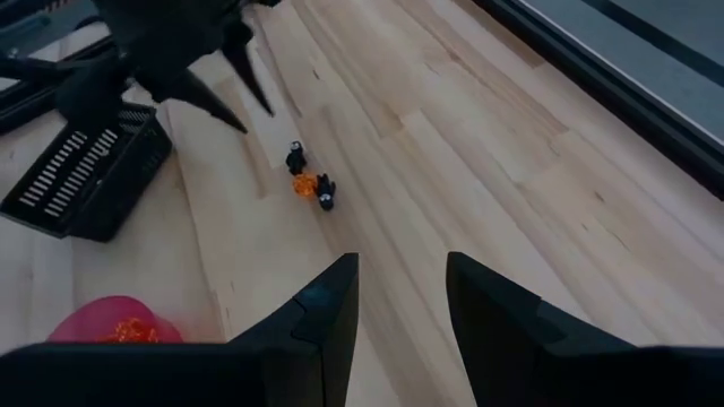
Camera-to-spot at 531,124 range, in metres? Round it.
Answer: approx. 0.34m
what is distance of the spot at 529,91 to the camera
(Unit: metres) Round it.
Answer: approx. 0.36m
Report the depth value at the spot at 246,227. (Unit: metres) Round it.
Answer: approx. 0.35m
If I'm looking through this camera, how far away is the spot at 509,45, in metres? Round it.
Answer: approx. 0.39m
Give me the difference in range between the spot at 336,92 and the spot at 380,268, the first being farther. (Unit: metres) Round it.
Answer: approx. 0.11m
